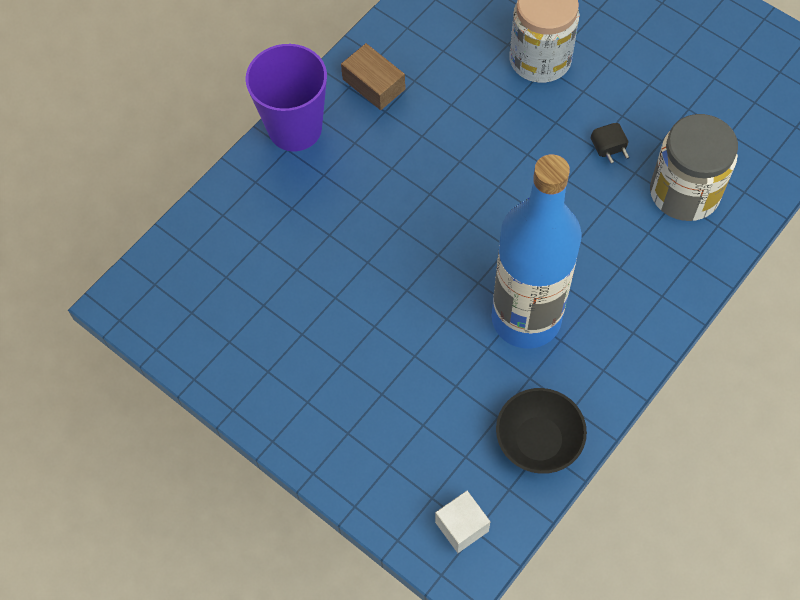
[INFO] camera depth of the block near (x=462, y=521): 1.20 meters
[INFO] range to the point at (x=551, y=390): 1.27 meters
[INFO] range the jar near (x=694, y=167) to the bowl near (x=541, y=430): 0.32 meters
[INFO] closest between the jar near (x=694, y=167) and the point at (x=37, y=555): the jar near (x=694, y=167)
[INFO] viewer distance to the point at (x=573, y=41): 1.42 meters
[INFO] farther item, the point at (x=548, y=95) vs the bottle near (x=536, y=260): the point at (x=548, y=95)
